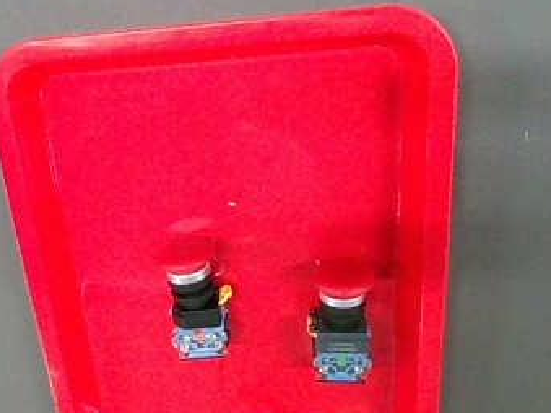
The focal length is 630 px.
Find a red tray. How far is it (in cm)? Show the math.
Location: (212, 137)
Edge pixels: (22, 265), (449, 245)
Apparent size = sqrt((449 - 22)**2 + (265 - 245)**2) = 427 px
Actual size ~ 26.6 cm
Depth = focal length * actual size / apparent size = 630 * 26.6 / 427 = 39.2 cm
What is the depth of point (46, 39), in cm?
36.8
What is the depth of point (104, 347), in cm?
46.5
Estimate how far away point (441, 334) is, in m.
0.389
